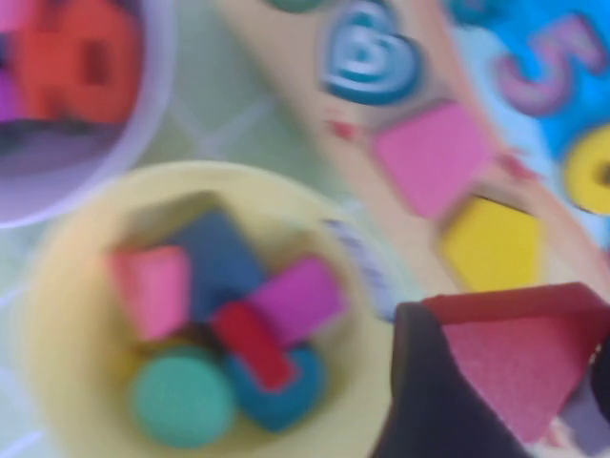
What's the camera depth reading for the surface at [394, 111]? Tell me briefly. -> The depth is 20.8 cm.
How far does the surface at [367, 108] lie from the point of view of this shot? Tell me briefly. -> 20.9 cm or so.
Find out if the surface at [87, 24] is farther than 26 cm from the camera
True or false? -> false
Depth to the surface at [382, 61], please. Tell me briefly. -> Maybe 20.8 cm.
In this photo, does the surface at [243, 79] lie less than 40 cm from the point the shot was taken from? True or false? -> true
